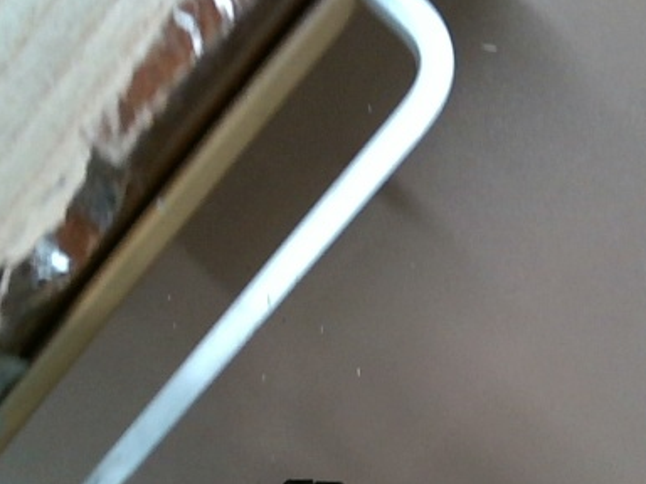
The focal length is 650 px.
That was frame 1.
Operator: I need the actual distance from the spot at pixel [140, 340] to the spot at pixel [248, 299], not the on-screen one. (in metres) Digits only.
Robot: 0.174
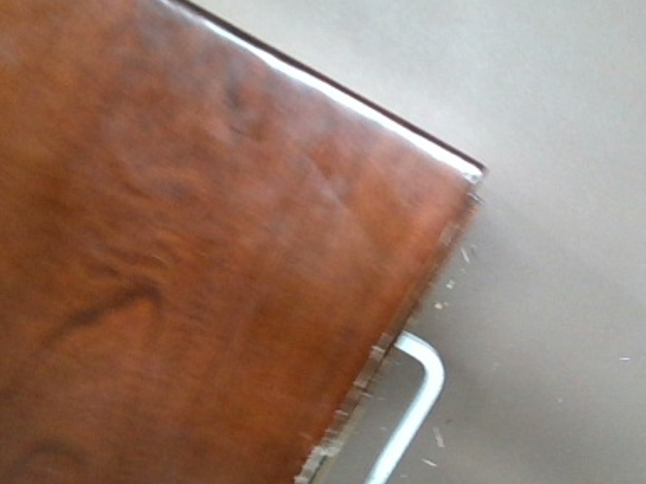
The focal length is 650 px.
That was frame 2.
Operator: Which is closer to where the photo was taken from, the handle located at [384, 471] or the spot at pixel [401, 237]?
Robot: spot at pixel [401, 237]
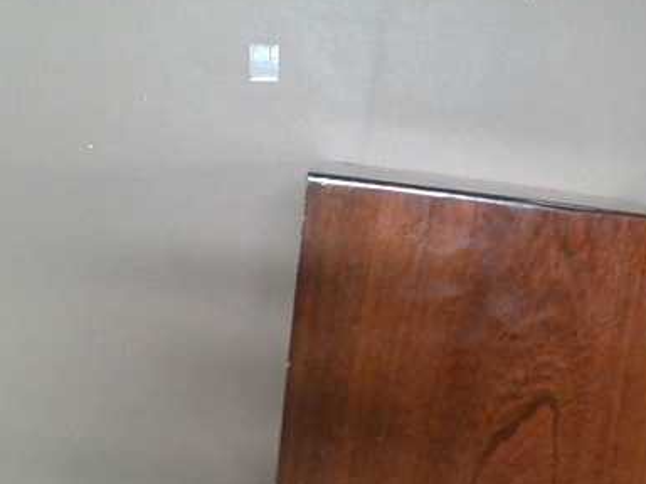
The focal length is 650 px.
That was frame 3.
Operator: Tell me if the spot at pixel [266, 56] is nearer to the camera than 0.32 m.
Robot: no
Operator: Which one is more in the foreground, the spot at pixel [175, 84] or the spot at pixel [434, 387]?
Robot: spot at pixel [434, 387]
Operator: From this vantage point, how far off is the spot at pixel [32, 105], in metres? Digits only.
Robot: 0.573
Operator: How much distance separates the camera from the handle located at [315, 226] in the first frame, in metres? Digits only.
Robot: 0.148
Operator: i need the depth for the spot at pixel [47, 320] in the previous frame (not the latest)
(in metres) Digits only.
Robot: 0.296
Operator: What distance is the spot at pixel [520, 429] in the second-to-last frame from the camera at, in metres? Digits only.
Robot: 0.482
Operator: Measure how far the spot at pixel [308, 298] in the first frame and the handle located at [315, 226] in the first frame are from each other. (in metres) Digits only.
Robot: 0.149
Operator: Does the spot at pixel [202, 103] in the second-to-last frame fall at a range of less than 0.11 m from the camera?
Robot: no
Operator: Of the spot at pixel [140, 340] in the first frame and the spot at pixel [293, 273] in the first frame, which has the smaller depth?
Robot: spot at pixel [293, 273] in the first frame
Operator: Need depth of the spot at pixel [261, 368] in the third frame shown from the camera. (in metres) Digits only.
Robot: 0.600
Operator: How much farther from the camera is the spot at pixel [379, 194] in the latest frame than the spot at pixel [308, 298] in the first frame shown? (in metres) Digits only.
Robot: 0.071
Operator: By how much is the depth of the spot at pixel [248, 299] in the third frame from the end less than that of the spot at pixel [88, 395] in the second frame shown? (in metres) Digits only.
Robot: 0.148
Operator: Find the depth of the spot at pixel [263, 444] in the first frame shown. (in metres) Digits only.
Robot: 0.302
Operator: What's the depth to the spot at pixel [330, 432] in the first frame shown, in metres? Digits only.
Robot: 0.297
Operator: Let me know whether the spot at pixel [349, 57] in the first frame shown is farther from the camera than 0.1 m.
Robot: yes
